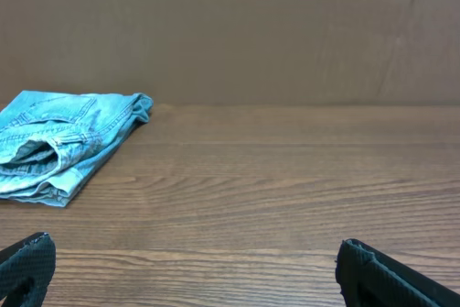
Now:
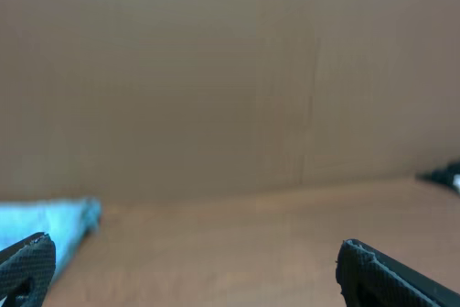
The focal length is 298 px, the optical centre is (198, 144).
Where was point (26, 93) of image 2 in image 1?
out of view
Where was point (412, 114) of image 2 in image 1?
out of view
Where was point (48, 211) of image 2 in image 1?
[99, 99]
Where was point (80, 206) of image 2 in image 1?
[130, 97]
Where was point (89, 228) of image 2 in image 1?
[139, 118]
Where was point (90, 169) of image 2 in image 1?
[141, 60]
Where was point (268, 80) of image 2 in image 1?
out of view
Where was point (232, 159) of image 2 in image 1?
[299, 62]
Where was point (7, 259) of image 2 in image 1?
on the gripper
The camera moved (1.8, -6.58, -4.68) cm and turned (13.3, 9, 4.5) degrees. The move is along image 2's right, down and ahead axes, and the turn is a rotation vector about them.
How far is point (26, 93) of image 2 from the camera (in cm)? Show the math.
Same point in image 1: out of view, so can't triangulate
Estimated depth ~ 53.9 cm
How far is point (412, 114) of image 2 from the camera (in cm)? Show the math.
Same point in image 1: out of view, so can't triangulate
Estimated depth ~ 71.7 cm
